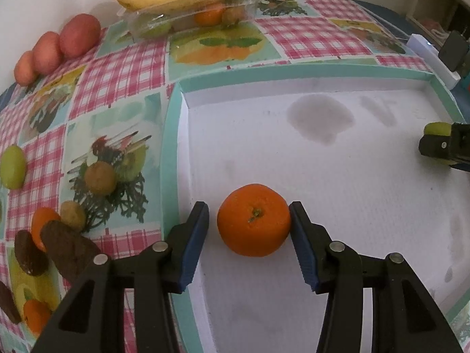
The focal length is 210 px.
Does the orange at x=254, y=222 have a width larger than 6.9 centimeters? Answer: no
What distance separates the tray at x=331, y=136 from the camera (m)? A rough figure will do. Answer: 0.15 meters
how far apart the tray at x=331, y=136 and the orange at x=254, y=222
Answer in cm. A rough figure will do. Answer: 10 centimeters
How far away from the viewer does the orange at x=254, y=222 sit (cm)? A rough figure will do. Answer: 9 centimeters
